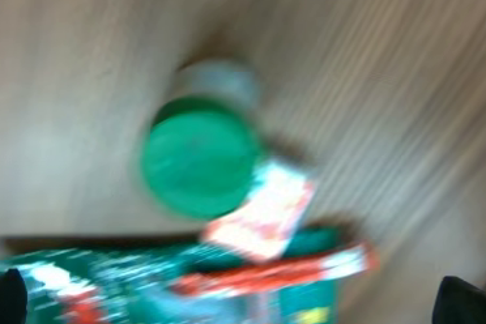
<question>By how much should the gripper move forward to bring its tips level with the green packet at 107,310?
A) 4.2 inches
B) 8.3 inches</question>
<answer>B</answer>
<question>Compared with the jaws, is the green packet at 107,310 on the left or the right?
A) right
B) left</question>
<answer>B</answer>
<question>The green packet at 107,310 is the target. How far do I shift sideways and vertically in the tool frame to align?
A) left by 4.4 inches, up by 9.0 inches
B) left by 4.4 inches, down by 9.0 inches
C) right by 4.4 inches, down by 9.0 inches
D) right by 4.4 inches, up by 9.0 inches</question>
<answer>B</answer>
